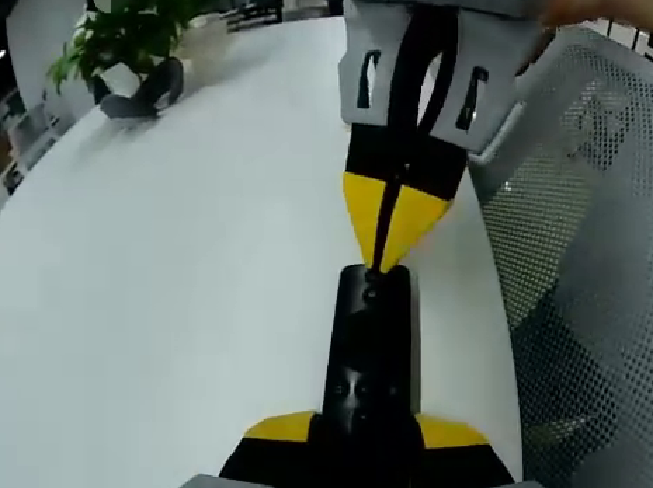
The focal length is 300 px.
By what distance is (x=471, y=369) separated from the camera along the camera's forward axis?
123 mm

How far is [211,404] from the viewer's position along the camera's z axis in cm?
12.8

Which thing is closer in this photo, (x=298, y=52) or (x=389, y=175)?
(x=389, y=175)

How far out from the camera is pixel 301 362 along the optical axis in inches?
5.46

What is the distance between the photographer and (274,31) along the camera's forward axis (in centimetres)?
93.1

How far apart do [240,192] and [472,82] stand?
0.627 feet

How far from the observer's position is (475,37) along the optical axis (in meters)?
0.08

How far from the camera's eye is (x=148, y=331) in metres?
0.16

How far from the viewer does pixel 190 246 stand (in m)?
0.20

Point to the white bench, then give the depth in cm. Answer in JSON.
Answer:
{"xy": [157, 299], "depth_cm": 17.5}

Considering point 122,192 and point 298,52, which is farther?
point 298,52

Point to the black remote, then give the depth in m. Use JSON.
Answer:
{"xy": [361, 411], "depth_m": 0.104}

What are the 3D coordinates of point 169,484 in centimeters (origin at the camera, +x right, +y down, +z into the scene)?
(-8.8, 11.9, 9.9)

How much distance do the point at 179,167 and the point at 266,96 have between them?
0.565 ft

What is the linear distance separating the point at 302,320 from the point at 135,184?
264mm

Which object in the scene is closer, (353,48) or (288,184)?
(353,48)

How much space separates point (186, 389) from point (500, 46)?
0.21 metres

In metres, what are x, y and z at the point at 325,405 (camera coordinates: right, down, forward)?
(-0.002, 0.067, 0.111)

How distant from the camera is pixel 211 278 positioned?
18.0 cm
